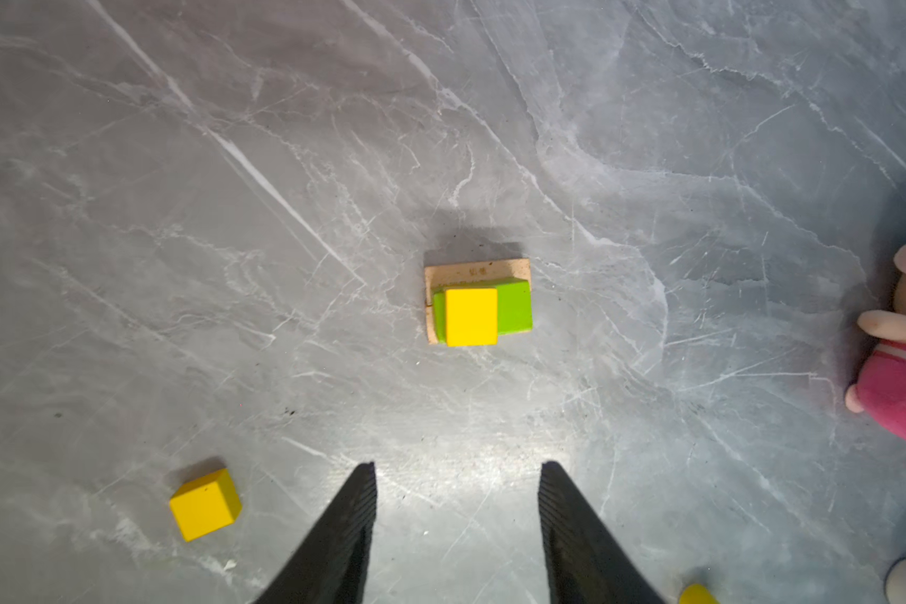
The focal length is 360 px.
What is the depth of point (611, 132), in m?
0.27
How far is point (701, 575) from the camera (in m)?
0.31
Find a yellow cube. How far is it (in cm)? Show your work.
Location: (205, 503)
Edge pixels: (195, 480), (216, 529)
Span in pixels = sqrt((216 - 195)^2 + (529 - 480)^2) = 53 px
Actual span: about 3.3 cm
Depth = focal length * actual span / span in pixels = 360 * 3.3 / 53 = 22.4 cm
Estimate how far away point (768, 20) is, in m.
0.29
